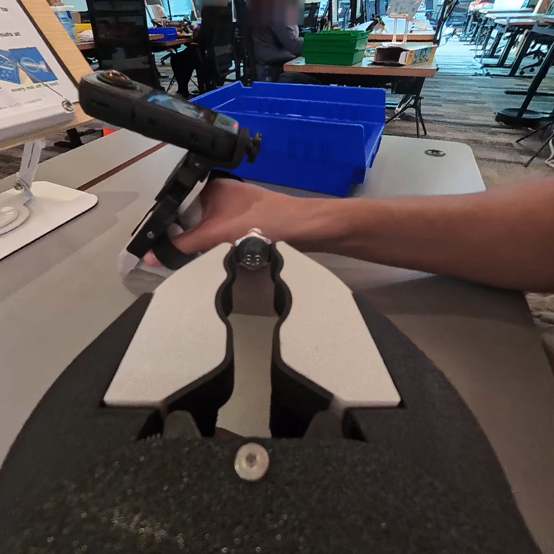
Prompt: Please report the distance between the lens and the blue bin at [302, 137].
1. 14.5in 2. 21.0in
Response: 1

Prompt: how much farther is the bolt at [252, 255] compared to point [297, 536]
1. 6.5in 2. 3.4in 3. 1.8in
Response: 2

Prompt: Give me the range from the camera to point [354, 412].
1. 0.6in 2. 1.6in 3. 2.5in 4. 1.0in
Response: 3

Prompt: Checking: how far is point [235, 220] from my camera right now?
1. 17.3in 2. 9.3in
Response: 2

